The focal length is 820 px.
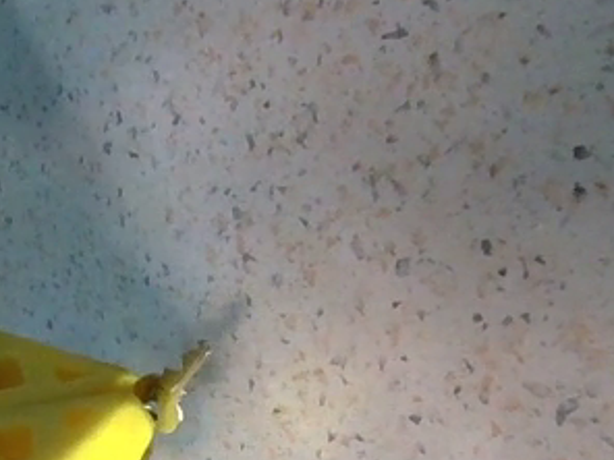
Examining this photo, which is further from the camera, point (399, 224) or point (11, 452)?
point (11, 452)

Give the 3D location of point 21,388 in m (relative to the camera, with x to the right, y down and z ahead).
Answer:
(-0.061, 0.034, 0.170)

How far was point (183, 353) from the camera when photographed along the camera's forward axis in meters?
0.194

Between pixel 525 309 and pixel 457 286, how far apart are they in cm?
1.3

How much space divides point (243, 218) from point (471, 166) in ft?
0.193

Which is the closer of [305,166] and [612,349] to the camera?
[612,349]

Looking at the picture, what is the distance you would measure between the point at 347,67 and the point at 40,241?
0.449ft

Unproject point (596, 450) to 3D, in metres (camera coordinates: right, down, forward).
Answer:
(0.043, 0.033, 0.117)

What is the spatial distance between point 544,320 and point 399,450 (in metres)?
0.041

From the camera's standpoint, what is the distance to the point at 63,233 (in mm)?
233

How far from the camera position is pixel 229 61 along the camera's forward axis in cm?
16.8

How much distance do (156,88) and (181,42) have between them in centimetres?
1.4

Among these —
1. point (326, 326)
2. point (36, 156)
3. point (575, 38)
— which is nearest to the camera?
point (575, 38)

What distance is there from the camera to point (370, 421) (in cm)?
15.2

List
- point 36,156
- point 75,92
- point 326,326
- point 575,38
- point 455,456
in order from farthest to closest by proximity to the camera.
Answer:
point 36,156 > point 75,92 > point 326,326 > point 455,456 > point 575,38

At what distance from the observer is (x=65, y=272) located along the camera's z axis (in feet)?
0.773

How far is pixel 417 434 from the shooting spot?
0.143 meters

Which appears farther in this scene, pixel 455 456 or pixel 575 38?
pixel 455 456

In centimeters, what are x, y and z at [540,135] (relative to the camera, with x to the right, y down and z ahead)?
(3.4, -1.3, 11.9)

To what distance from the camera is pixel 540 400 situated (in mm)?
123

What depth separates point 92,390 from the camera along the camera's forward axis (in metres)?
0.173

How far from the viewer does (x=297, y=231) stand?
0.160 m
